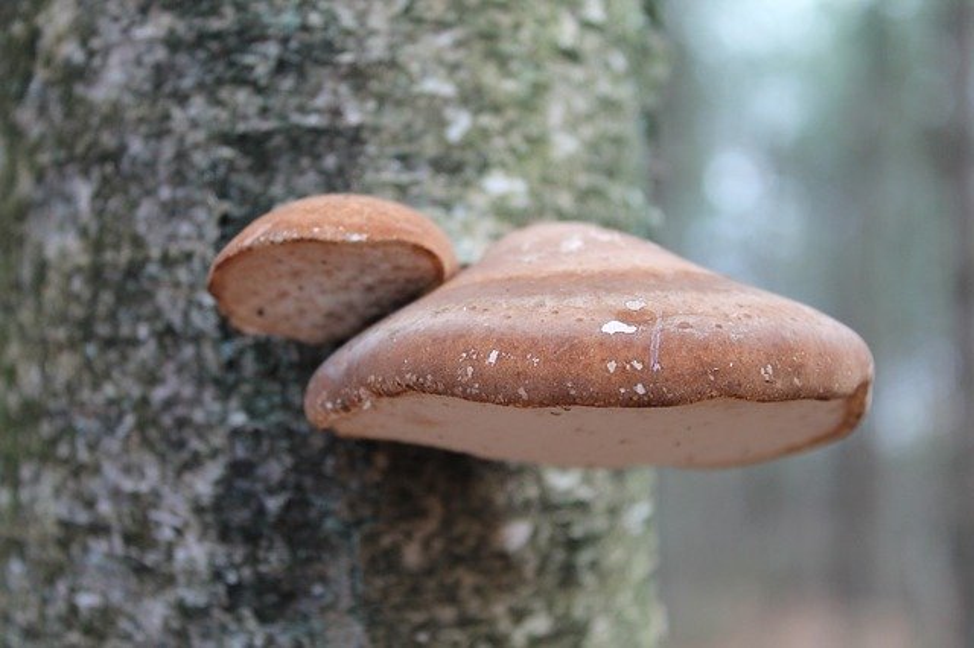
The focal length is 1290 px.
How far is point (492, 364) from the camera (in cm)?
31.4
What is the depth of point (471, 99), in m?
0.435
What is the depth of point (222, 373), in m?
0.409
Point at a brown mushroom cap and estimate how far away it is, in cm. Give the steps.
Pixel: (597, 361)
Edge pixels: (327, 361), (871, 365)
Size in the image = √((871 - 327)² + (365 - 361)²) = 544 px
True size ≈ 14.0 cm
Distance = focal length · true size / size in the image = 1290 · 14.0 / 544 = 33.2 cm
